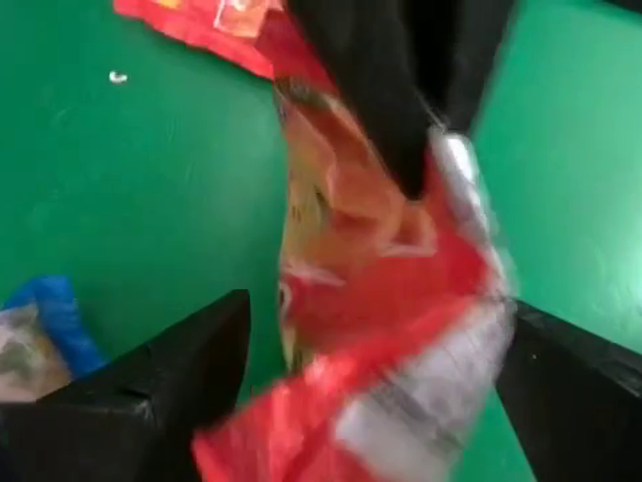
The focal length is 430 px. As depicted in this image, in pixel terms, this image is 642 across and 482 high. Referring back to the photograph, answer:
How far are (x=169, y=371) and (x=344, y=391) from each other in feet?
0.087

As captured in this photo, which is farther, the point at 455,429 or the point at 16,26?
the point at 16,26

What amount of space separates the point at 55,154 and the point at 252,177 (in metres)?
0.092

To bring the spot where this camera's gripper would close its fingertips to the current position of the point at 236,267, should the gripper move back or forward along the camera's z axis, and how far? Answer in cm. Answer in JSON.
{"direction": "forward", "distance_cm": 8.8}

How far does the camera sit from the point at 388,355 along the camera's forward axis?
0.070m

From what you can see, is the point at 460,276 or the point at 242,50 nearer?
the point at 460,276

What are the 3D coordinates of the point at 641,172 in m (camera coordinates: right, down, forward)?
(0.222, -0.048, 0.291)

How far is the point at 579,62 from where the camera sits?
34.1 centimetres

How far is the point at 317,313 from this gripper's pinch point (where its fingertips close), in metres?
0.014

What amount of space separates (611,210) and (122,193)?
0.284 metres

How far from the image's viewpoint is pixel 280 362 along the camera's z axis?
18.1 centimetres

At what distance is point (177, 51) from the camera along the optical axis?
9.94 inches

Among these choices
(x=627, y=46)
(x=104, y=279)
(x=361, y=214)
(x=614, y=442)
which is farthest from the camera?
(x=627, y=46)

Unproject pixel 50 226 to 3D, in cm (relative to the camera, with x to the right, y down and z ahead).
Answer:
(-11.7, -0.6, 18.9)

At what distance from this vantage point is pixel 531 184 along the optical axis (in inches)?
10.35

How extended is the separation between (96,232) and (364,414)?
0.548 feet

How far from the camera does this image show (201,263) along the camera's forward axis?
0.195 metres

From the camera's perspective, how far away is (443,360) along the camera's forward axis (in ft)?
0.228

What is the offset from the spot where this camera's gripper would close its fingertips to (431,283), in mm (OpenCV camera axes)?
(8, -10, -27)

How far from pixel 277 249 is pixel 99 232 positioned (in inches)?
3.09

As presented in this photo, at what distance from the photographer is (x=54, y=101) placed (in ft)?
0.719

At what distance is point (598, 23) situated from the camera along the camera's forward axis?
1.236 feet

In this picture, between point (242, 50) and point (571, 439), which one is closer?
point (571, 439)

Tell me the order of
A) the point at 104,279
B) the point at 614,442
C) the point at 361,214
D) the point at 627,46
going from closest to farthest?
the point at 614,442 < the point at 361,214 < the point at 104,279 < the point at 627,46

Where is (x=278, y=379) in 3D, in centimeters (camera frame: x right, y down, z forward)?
(-1.7, 5.6, 17.7)

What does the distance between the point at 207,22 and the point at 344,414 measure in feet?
0.816

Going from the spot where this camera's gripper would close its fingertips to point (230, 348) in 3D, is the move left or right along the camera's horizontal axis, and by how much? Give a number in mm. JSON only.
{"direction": "left", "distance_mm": 32}
